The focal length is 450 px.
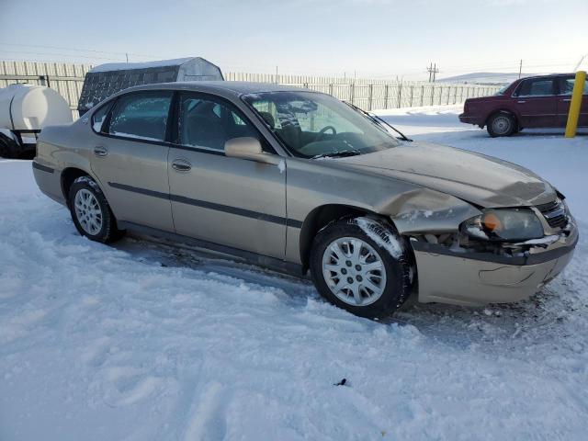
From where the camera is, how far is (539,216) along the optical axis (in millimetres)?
2701

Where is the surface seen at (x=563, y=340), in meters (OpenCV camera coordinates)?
(1.63, 0.73, 2.71)

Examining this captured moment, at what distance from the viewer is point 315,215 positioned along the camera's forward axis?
3059 mm

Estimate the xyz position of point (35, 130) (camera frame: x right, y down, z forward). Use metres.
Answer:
(-5.86, -2.05, 10.14)

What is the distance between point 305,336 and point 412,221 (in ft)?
3.10

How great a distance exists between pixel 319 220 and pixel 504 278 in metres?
1.22

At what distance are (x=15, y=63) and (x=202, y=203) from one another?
1328 cm

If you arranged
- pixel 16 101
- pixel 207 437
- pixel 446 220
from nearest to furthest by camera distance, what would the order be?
pixel 207 437, pixel 446 220, pixel 16 101

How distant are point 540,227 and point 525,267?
297 mm

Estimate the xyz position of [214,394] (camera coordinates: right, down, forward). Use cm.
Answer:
(-39, 85, 217)

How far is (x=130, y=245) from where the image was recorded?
4.37m

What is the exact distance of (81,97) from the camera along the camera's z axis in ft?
43.8

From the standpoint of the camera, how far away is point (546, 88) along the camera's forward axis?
10734mm

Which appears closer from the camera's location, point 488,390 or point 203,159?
point 488,390

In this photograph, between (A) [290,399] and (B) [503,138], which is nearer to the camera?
(A) [290,399]

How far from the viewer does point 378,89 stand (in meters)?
28.7

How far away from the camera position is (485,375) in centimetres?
236

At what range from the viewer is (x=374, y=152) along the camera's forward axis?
11.1 ft

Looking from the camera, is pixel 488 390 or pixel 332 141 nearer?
pixel 488 390

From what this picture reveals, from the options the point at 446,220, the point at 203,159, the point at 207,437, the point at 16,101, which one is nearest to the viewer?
the point at 207,437

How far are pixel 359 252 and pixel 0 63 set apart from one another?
47.1 ft

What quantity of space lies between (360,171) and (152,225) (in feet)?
6.48

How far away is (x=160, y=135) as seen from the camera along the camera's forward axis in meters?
3.71
